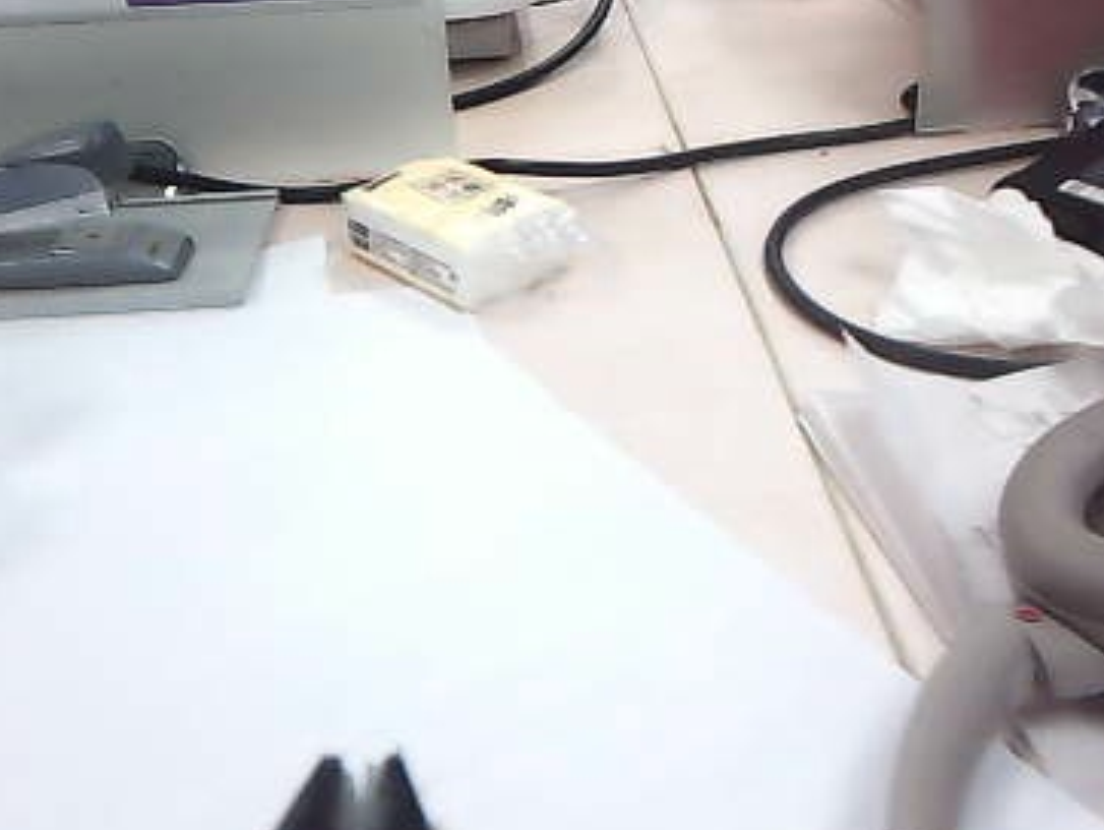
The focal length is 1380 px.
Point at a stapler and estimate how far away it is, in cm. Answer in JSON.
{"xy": [32, 218], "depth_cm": 53.3}
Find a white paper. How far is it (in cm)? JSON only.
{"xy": [276, 532], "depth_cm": 39.7}
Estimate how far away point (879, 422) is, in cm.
41.2
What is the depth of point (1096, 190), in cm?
50.4
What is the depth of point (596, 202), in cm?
58.0
